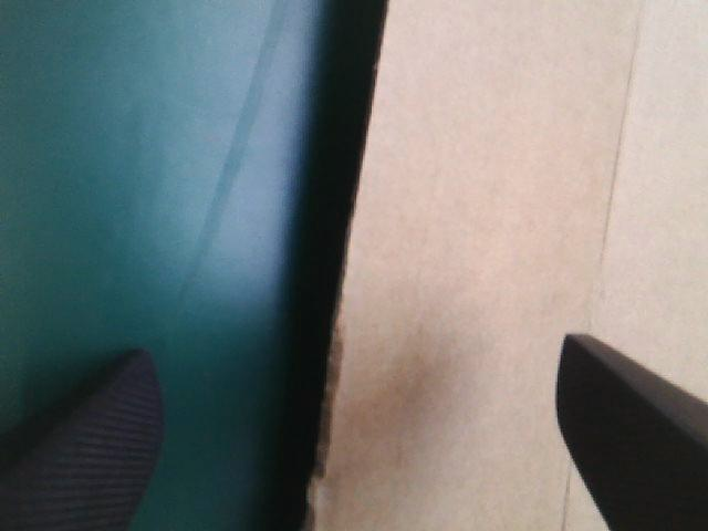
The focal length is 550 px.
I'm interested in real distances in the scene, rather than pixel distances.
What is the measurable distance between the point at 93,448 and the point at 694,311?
0.627ft

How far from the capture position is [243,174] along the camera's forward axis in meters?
0.129

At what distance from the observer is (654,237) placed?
0.597 feet

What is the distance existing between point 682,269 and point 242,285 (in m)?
0.150

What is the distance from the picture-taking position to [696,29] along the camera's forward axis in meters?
0.183

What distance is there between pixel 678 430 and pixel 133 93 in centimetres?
11.8

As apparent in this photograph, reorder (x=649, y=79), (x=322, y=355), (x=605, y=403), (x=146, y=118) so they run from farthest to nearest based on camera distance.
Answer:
(x=649, y=79) > (x=322, y=355) > (x=146, y=118) > (x=605, y=403)

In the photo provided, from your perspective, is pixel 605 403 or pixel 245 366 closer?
pixel 605 403

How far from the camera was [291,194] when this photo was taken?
134 millimetres

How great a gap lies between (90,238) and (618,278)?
0.505ft

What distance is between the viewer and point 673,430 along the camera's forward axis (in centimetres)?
8.1

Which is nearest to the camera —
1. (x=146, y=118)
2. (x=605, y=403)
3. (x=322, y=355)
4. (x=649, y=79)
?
(x=605, y=403)

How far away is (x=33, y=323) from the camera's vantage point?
11.5 cm

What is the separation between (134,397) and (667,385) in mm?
97

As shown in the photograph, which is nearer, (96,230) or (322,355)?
(96,230)

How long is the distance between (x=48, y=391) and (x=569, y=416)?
0.358 ft

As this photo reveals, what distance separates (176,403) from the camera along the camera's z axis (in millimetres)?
127

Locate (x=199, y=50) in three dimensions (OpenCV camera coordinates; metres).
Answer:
(-0.034, -0.042, 0.124)

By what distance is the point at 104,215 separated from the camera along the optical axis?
11.9 cm

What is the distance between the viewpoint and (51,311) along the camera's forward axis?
0.116 m

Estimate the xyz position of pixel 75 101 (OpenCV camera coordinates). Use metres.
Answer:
(-0.057, -0.029, 0.115)

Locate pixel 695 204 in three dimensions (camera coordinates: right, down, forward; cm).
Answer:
(11.8, -1.2, 18.9)

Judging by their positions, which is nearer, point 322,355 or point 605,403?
point 605,403
